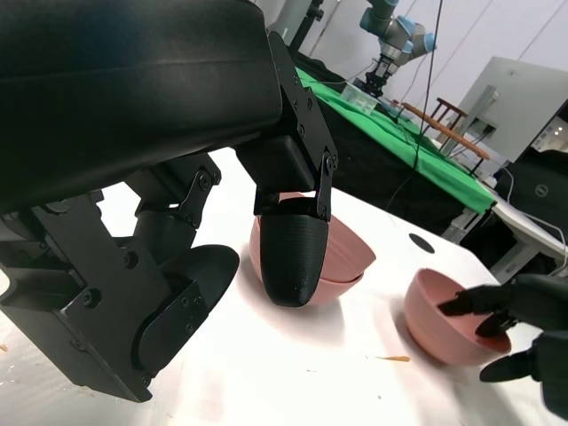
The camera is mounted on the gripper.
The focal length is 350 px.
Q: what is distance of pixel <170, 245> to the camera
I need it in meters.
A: Maybe 0.129 meters.
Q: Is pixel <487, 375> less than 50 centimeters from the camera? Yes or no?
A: Yes
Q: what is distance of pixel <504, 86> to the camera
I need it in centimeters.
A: It's about 166.7 centimeters away.
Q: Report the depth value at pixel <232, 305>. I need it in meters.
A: Depth: 0.293 meters.
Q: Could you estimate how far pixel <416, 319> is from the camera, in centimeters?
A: It's 37.2 centimeters away.
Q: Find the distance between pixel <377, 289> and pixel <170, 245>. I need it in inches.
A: Estimated: 14.1 inches.
